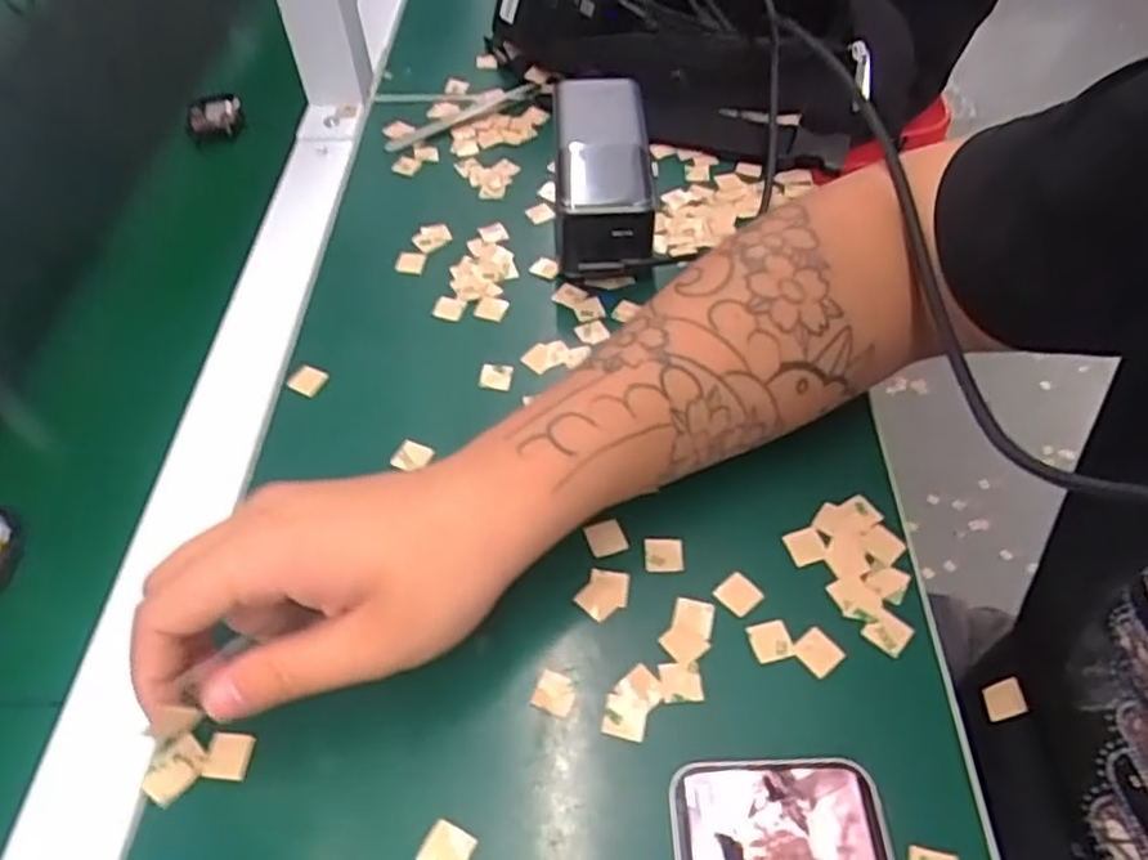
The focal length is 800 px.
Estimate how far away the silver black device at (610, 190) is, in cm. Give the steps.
Opposite edges: (597, 79), (603, 277)
Actual size ≈ 11.5 cm
Apparent size = √((603 − 597)² + (277 − 79)²) = 198 px
Depth = focal length × actual size / apparent size = 800 × 11.5 / 198 = 46.5 cm
